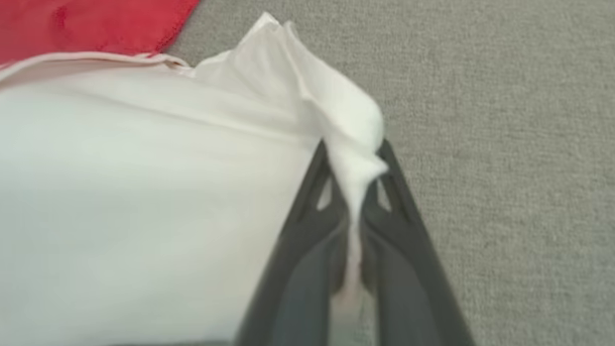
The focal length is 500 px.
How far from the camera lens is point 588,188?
0.577ft

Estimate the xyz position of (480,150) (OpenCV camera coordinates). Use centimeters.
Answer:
(6.3, -0.8, 17.9)

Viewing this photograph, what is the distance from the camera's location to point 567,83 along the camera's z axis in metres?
0.191

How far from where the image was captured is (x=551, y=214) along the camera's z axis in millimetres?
172

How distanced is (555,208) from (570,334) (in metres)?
0.041

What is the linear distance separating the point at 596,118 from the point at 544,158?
0.100ft

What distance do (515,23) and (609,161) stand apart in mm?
70

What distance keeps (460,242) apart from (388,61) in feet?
0.250

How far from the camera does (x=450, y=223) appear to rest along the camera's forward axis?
0.556 ft

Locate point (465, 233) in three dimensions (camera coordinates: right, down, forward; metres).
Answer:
(0.053, 0.020, 0.168)

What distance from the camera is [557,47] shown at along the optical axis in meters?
0.199

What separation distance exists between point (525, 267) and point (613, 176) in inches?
2.05

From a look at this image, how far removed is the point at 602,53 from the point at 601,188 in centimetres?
6.2

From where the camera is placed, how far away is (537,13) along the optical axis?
209 millimetres

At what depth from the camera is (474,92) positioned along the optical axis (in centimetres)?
18.9

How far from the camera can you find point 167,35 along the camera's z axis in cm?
21.2

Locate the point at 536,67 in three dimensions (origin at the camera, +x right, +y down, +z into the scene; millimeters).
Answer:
(94, -43, 194)

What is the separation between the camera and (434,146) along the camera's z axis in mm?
180
